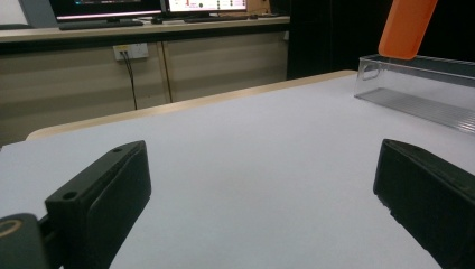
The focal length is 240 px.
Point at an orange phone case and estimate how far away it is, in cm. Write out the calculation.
Pixel: (411, 12)
Endpoints: (387, 20), (424, 32)
Apparent size = sqrt((424 - 387)**2 + (32 - 20)**2) = 39 px
Actual size ~ 5.7 cm
Depth = focal length * actual size / apparent size = 240 * 5.7 / 39 = 35.1 cm
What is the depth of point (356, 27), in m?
1.244
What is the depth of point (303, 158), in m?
0.284
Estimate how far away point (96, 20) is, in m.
1.466
